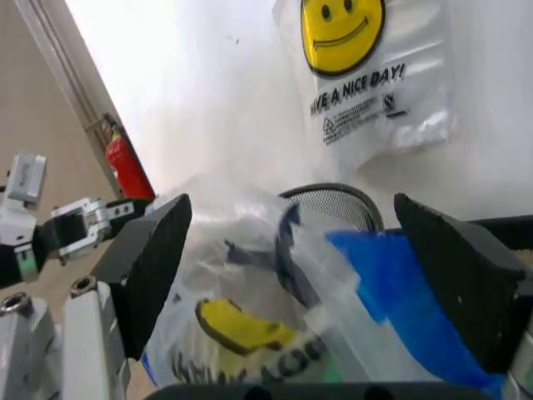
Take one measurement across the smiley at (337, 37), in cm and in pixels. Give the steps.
Actual size ≈ 13.3 cm
Opposite edges: (302, 37), (380, 37)
Size in pixels = 380 - 302 = 78 px
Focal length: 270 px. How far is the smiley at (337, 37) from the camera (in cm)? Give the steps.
Depth = focal length * actual size / size in pixels = 270 * 13.3 / 78 = 46.0 cm
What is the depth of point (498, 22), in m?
0.385
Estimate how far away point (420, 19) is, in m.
0.411
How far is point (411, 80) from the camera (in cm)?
44.6
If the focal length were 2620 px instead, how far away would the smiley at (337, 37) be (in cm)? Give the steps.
Depth = focal length * actual size / size in pixels = 2620 * 13.3 / 78 = 446.7 cm
